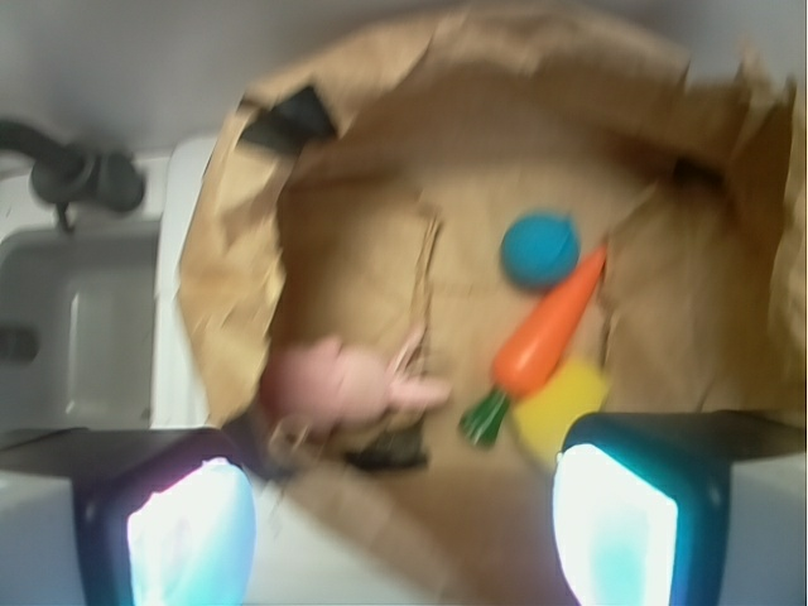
is the blue ball thinner than 7 cm across
yes
From this vantage point, how far off is the blue ball, in centimetres? Use a full sentence.
From the viewpoint of this photo, the blue ball is 20.6 cm away.
